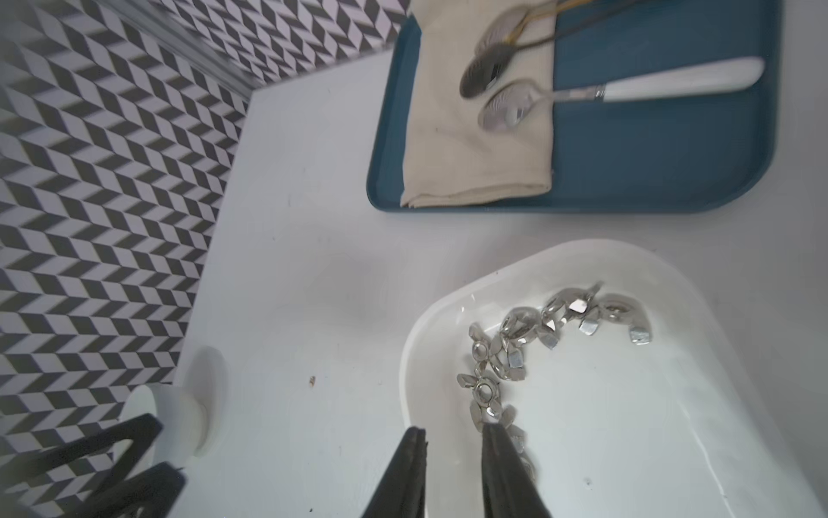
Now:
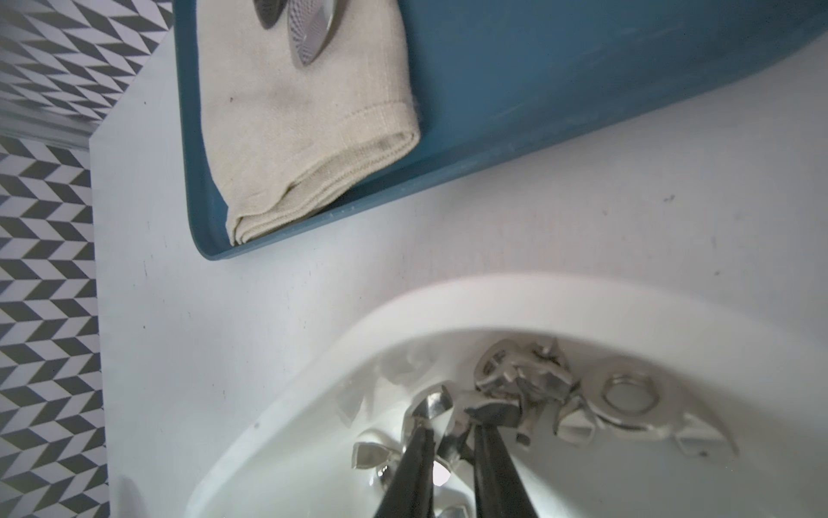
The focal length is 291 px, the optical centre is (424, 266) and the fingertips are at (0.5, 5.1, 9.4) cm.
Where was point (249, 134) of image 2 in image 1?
[447, 153]
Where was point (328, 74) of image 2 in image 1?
[504, 141]
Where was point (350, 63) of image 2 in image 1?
[523, 143]
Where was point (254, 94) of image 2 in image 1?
[453, 132]
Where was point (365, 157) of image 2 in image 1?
[518, 188]
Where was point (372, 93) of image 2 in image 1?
[535, 163]
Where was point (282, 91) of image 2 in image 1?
[473, 138]
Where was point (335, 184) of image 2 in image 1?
[497, 195]
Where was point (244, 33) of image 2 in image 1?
[448, 95]
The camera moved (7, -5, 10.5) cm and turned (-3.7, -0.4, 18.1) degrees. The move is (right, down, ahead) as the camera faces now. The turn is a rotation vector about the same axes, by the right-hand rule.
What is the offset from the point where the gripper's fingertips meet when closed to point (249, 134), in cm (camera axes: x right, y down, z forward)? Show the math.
Same point in image 1: (447, 153)
Lens distortion: small
Without the rotation = (447, 153) rotated by (3.7, 0.4, -18.1) degrees = (409, 129)
Parallax in x = 409 - 249 = 160 px
Pixels from centre = 409 - 424 = -15 px
Depth = (focal length × move right - pixels from centre × move ahead) / parallax = (291 × 7 - (-15) × 10.5) / 160 = (2037 - (-157.5)) / 160 = 2194.5 / 160 = 13.7 cm
Right of the camera ≈ -8.3 cm
Down from the camera ≈ -5.9 cm
From the fingertips = (right, down, depth) - fingertips = (-8.3, -5.9, 13.7) - (0.5, 5.1, 9.4) = (-8.8, -11.0, 4.3) cm
Is that point where the fingertips would close? no
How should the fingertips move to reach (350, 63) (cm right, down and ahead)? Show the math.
Same point in image 1: (523, 143)
Lens distortion: small
Without the rotation = (523, 143) rotated by (3.7, 0.4, -18.1) degrees = (481, 94)
Parallax in x = 481 - 350 = 131 px
Pixels from centre = 481 - 424 = 57 px
Depth = (focal length × move right - pixels from centre × move ahead) / parallax = (291 × 7 - 57 × 10.5) / 131 = (2037 - 598.5) / 131 = 1438.5 / 131 = 11.0 cm
Right of the camera ≈ -2.8 cm
Down from the camera ≈ -7.2 cm
From the fingertips = (right, down, depth) - fingertips = (-2.8, -7.2, 11.0) - (0.5, 5.1, 9.4) = (-3.3, -12.3, 1.6) cm
Is that point where the fingertips would close? no
